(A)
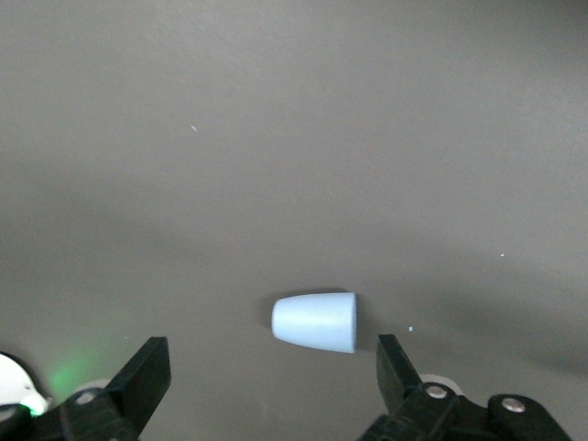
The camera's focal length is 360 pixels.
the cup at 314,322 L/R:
right
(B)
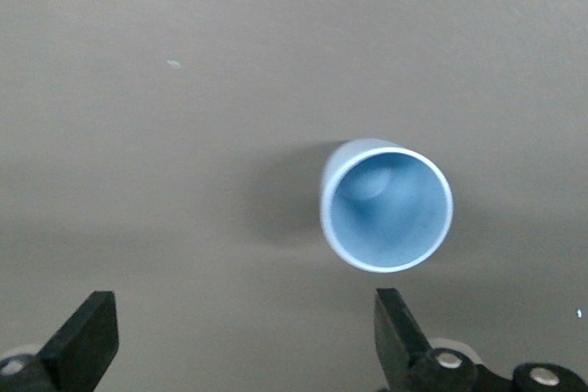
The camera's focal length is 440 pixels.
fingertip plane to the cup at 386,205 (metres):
0.183
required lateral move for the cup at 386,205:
right
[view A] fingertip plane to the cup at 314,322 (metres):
0.298
